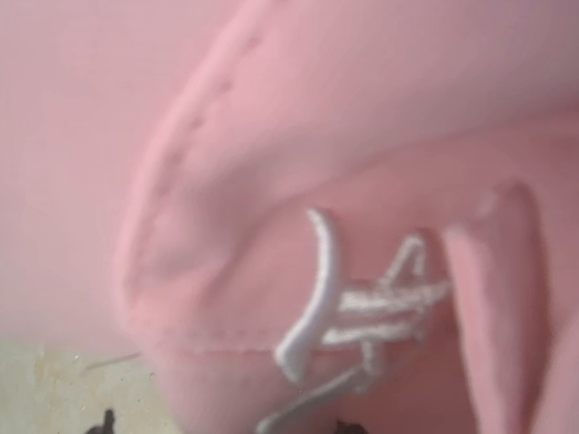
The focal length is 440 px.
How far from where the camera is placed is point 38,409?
14.98 inches

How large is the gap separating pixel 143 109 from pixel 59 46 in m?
0.011

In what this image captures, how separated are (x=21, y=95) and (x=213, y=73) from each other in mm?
23

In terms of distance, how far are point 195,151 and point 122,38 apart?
13mm

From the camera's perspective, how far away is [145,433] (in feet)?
1.110

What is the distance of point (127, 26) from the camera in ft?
0.139

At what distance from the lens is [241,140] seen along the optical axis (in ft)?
0.153

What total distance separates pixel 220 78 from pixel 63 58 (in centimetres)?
1.8

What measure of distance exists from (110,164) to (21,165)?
12 mm

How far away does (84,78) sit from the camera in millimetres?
45

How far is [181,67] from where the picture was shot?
0.143 feet

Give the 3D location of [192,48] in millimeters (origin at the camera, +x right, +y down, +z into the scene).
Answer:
(-10, -16, 43)

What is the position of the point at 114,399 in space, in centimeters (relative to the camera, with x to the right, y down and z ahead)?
(-14.6, 14.0, 35.7)

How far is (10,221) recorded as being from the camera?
5.5 centimetres

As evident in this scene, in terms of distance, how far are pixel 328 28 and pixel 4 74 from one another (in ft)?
0.118

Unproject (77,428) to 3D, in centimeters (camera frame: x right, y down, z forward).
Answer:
(-17.9, 16.5, 36.1)

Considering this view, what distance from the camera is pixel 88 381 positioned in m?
0.372

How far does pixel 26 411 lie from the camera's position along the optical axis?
15.12 inches
